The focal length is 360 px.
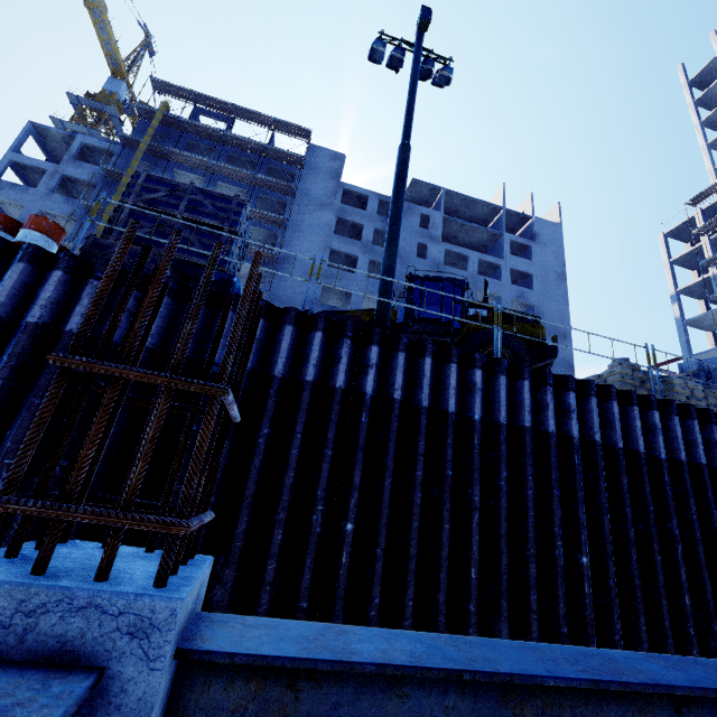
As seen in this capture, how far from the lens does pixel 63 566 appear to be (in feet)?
3.36

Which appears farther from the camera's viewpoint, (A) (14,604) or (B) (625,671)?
(B) (625,671)

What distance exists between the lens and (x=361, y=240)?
36844 millimetres

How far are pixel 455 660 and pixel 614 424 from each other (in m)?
7.41

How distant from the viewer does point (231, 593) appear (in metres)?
4.61

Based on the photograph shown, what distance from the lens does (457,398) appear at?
6402mm

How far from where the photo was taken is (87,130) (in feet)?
145

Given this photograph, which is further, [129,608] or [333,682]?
[333,682]

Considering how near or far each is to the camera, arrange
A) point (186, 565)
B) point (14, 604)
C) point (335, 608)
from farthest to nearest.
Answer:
point (335, 608)
point (186, 565)
point (14, 604)

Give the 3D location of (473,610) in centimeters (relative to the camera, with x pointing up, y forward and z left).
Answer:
(-366, 522, -167)

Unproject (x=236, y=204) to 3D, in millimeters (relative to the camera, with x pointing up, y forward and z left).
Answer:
(3273, 7617, 2583)

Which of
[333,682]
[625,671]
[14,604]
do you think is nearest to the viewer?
[14,604]

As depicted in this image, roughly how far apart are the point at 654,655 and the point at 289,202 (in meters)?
39.3

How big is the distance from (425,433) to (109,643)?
17.7 feet

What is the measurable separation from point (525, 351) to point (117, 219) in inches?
384

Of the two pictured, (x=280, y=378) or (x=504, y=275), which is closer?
(x=280, y=378)

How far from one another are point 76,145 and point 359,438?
42.4 m

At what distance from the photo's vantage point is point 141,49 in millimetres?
53031

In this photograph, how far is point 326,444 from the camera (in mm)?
5500

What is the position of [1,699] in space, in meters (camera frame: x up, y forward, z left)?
(-0.64, 0.67, 0.67)

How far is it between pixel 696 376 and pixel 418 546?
12.4m

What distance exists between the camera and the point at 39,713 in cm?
65

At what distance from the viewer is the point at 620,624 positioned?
5.67 m
